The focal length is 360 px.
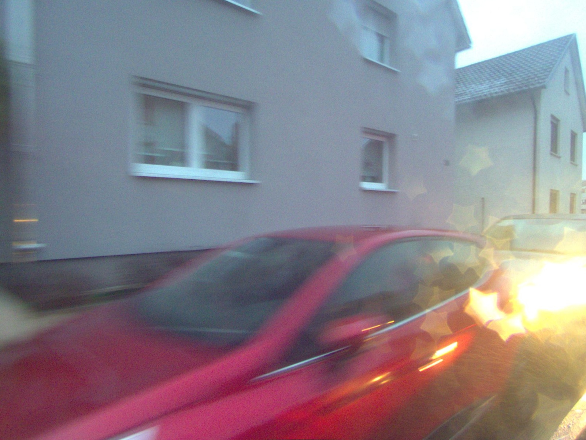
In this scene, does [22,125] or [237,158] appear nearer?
[22,125]

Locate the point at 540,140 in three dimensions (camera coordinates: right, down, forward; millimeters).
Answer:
(8721, -2674, 12564)

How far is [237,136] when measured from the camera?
6463mm

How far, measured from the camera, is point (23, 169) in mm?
4134

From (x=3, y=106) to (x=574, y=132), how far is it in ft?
68.6

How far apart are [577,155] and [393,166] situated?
14.2m

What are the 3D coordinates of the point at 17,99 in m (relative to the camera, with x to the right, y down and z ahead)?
(-3.12, -1.30, 4.19)

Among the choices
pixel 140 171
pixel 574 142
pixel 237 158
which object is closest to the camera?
pixel 140 171

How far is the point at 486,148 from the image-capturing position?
14.0m

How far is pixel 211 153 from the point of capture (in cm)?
614

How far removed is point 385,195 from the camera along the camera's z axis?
833 cm

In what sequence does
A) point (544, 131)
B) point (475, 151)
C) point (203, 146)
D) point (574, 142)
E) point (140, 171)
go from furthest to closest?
point (574, 142)
point (475, 151)
point (544, 131)
point (203, 146)
point (140, 171)

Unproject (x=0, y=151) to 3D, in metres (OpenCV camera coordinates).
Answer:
(-3.27, -0.73, 4.14)

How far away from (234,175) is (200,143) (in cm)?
75

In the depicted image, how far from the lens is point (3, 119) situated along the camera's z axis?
3.44 metres

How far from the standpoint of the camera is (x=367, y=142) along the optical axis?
8.64 metres

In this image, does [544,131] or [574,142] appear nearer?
[544,131]

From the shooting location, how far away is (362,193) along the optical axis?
7.82m

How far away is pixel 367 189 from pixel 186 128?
4.04 meters

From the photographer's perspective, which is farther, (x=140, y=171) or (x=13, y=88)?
(x=140, y=171)

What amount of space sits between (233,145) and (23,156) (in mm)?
3037

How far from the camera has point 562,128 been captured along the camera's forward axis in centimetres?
1455

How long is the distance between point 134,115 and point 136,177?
0.82m
